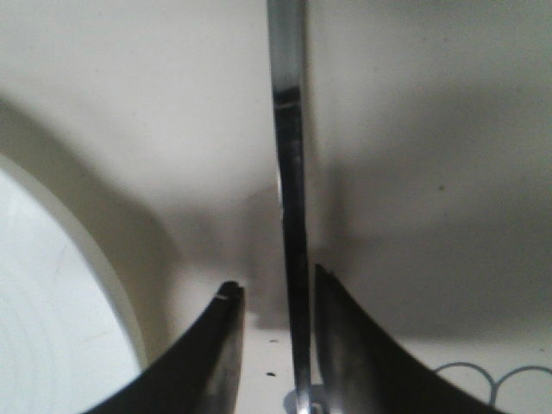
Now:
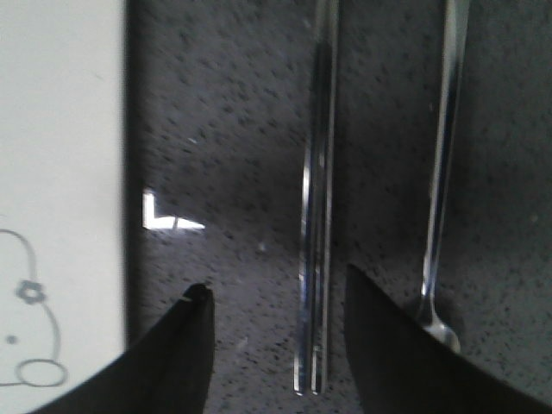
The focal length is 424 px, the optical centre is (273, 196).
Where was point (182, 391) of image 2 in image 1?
on the gripper
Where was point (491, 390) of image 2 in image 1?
on the gripper
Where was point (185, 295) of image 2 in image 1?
on the gripper
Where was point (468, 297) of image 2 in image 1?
out of view
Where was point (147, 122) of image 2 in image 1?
out of view
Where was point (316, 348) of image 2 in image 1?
out of view
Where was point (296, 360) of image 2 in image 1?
out of view
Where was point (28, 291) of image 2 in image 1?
out of view
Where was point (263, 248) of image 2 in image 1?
out of view
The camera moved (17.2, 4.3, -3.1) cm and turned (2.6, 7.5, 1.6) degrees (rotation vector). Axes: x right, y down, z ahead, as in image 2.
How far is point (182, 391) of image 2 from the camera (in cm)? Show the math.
Match in image 1: it moves with the camera, so can't triangulate
Depth by eye ≈ 8.2 cm
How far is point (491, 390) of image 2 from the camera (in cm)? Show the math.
Match in image 1: it moves with the camera, so can't triangulate
Depth by eye ≈ 6.5 cm
